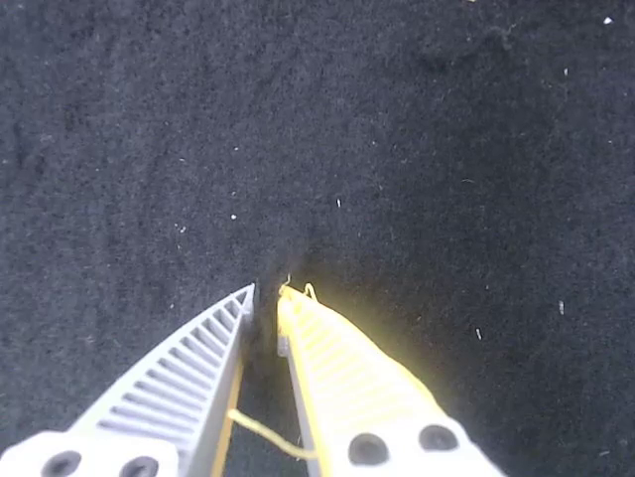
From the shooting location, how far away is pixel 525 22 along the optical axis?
0.485 feet

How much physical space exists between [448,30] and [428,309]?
89 millimetres

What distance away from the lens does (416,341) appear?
0.138 m

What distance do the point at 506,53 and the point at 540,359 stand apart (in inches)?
3.84

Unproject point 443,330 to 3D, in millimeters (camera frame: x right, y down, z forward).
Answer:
(42, 30, 139)

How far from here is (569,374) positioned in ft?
0.461

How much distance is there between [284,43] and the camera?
0.466 ft

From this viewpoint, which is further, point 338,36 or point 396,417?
point 338,36

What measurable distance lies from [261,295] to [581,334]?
0.101 m

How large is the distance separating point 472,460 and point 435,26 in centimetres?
12.7

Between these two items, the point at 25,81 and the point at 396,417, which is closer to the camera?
the point at 396,417

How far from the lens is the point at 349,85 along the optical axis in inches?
5.61

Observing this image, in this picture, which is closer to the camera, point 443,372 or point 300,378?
point 300,378

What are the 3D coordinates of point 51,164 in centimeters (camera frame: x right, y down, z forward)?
(-7.6, -2.0, 13.5)

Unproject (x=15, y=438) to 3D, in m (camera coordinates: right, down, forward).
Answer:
(-0.083, 0.059, 0.129)

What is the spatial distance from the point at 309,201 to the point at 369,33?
0.188 ft

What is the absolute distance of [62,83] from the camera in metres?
0.137

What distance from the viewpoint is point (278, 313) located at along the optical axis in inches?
4.87

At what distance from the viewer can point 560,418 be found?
0.139m

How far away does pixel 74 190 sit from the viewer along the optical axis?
0.135 metres

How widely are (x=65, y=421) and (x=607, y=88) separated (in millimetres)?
197
